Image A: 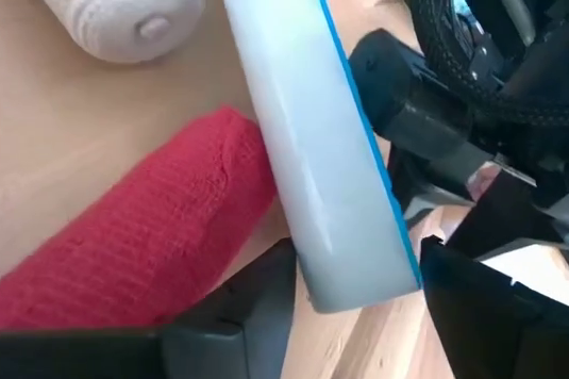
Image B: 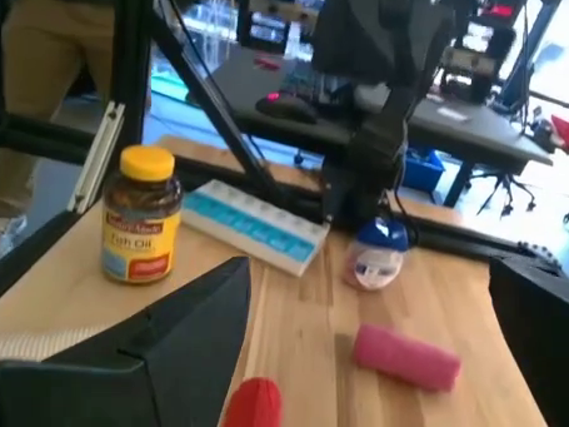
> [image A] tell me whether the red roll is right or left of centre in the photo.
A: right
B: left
B
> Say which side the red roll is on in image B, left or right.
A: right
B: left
A
